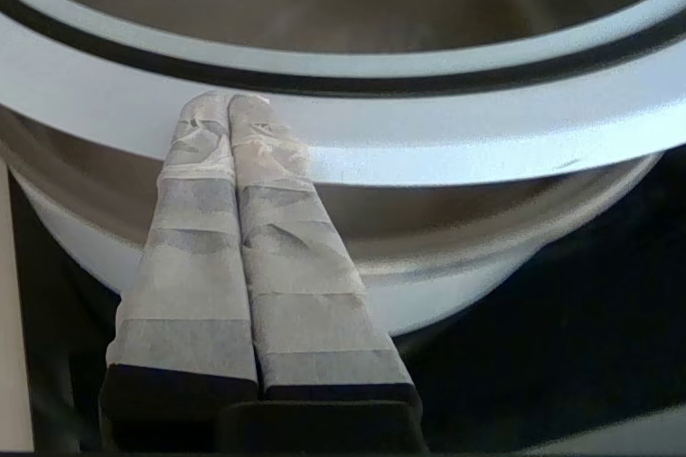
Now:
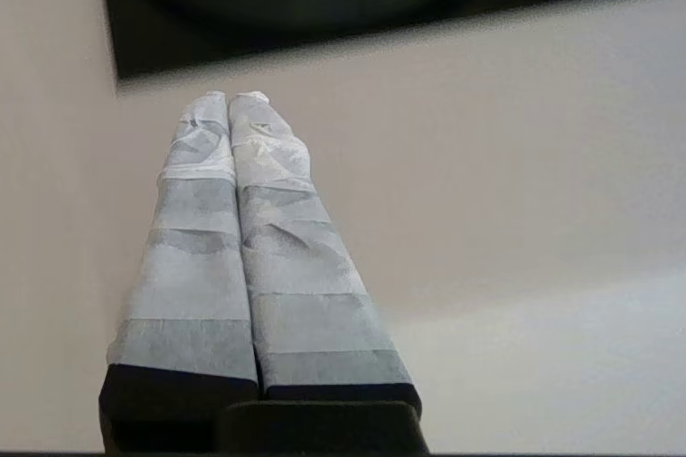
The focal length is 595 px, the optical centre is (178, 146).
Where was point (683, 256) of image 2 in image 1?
out of view
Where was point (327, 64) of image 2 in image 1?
out of view
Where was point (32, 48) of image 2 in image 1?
out of view
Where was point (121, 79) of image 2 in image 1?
out of view
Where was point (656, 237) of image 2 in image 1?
out of view
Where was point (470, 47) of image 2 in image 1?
out of view
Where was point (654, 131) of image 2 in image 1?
out of view
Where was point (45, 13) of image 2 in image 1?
out of view
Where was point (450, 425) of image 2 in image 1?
out of view
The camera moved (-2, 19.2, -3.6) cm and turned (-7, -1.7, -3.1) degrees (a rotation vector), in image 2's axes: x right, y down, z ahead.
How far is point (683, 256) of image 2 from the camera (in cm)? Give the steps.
Same point in image 1: out of view, so can't triangulate
Estimated depth: about 24.8 cm
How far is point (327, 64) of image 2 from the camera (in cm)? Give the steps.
Same point in image 1: out of view, so can't triangulate
Estimated depth: about 29.2 cm
